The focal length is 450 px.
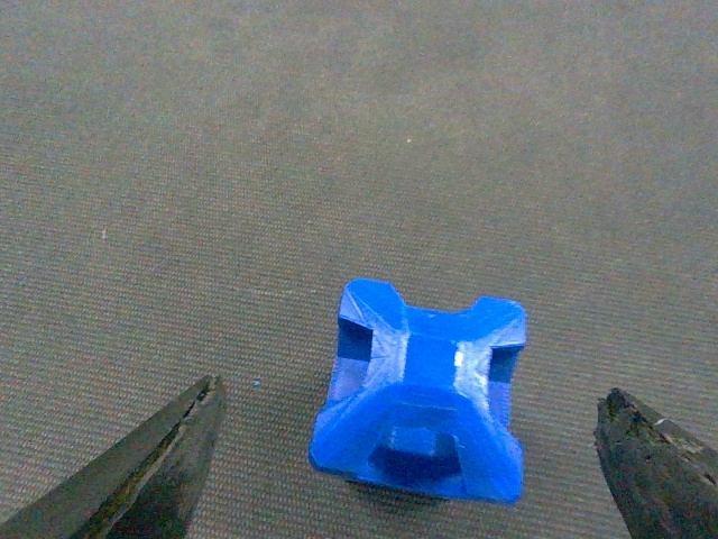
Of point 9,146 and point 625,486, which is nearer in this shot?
point 625,486

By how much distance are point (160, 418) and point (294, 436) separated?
0.299 feet

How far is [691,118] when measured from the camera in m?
0.234

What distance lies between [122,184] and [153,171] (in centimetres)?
1.7

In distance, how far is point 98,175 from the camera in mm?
234

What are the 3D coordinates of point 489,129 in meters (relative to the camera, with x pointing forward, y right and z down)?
(0.249, 0.068, -0.083)

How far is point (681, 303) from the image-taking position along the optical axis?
193 mm

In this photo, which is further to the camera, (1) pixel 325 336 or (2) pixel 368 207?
(2) pixel 368 207

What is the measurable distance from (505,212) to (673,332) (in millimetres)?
89

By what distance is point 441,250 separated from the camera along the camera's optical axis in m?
0.193

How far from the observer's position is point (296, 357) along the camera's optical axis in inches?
7.15

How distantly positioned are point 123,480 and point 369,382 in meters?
0.045

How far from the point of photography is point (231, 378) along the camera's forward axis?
0.579 ft

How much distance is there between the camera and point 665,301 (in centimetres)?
19.5

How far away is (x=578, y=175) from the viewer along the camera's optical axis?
0.766 ft

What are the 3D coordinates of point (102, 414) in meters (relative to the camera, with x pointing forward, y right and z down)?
(0.181, -0.109, 0.057)

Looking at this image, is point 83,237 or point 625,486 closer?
point 625,486

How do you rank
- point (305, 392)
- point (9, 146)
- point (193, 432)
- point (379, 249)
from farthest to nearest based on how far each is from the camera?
point (9, 146), point (379, 249), point (305, 392), point (193, 432)

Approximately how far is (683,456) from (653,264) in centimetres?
15.4

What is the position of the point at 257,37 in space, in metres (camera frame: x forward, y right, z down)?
(0.287, -0.071, -0.155)

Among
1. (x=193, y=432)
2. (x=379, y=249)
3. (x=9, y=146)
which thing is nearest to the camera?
(x=193, y=432)

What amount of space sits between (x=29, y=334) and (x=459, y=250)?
19.3cm

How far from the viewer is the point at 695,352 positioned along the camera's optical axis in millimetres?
179
